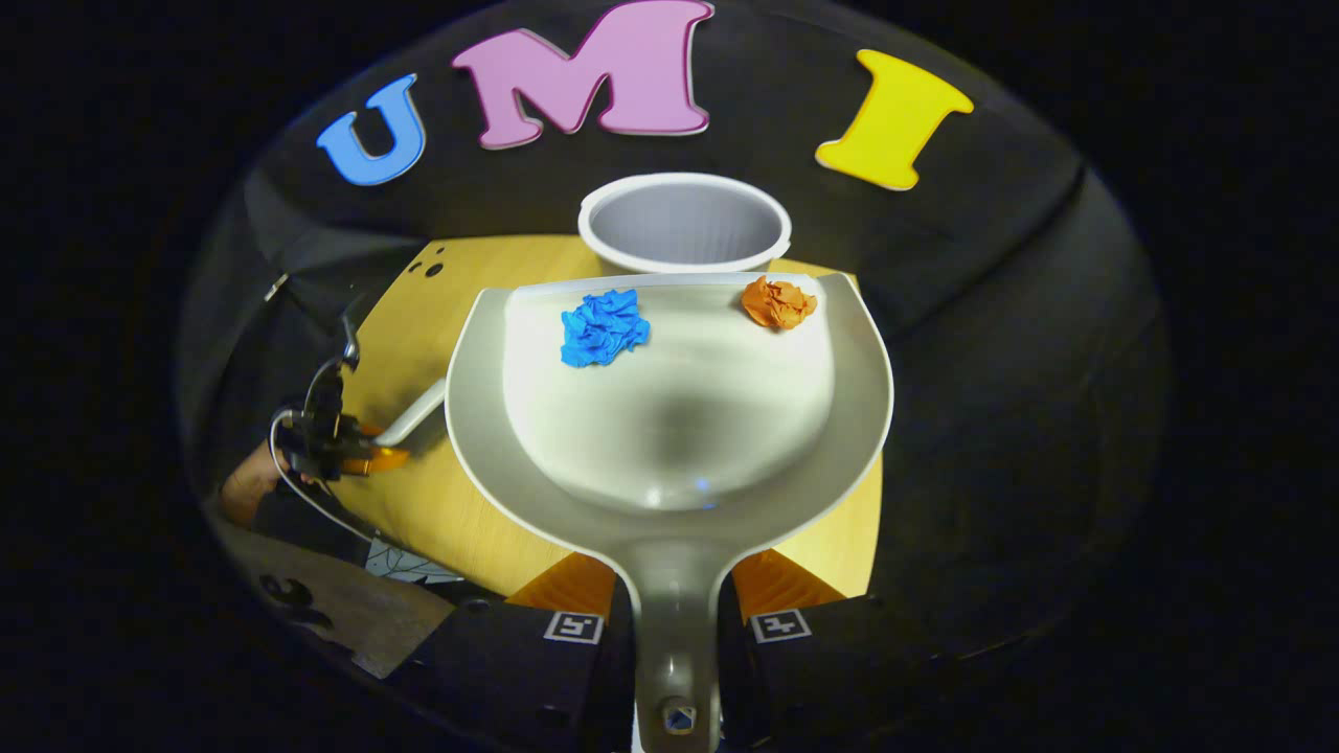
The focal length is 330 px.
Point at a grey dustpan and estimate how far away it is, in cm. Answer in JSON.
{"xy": [670, 439], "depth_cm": 16.0}
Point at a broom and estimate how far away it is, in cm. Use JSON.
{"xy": [410, 418], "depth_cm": 34.1}
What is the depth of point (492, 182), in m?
0.463
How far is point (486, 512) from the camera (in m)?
0.381
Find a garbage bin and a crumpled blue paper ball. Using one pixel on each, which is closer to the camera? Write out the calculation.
Garbage bin: pixel (685, 220), depth ≈ 42.2 cm
Crumpled blue paper ball: pixel (604, 326), depth ≈ 17.0 cm
Comparison: 17.0 < 42.2
Answer: crumpled blue paper ball
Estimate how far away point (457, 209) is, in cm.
55.5
